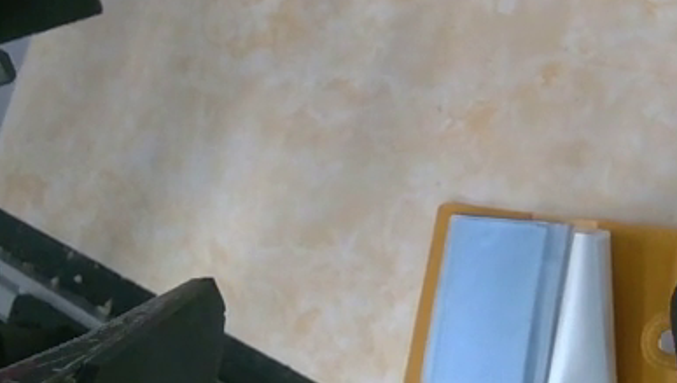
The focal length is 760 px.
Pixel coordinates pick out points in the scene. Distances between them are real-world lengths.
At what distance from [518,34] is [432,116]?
6.9 centimetres

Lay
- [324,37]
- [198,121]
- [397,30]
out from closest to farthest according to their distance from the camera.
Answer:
[397,30] < [324,37] < [198,121]

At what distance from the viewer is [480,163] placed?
41.3 cm

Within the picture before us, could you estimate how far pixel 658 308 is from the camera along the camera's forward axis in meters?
0.314

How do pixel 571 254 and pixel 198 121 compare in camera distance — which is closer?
pixel 571 254

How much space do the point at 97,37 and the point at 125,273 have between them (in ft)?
0.757

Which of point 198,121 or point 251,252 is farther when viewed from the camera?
point 198,121

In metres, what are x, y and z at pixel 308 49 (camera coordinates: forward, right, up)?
(0.525, -0.018, 0.097)

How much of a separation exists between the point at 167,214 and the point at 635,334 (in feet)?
1.237

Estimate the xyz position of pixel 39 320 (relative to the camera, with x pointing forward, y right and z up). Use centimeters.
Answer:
(66.8, -24.1, -10.6)

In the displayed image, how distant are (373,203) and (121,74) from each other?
315 mm

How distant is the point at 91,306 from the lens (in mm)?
642

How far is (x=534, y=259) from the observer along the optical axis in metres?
0.369

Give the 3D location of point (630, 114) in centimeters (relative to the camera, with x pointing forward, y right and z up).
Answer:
(35.8, 14.5, 3.8)

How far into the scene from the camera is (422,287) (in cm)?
42.2

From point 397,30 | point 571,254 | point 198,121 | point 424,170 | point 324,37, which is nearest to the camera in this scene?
point 571,254

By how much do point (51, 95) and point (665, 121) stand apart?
581mm

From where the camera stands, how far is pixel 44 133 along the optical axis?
0.741 meters

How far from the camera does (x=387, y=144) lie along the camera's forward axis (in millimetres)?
461

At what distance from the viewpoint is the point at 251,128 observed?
1.802 ft

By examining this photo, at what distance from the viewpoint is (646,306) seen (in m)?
0.318

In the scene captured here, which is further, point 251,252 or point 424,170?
point 251,252

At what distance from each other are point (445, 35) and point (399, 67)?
0.118 feet
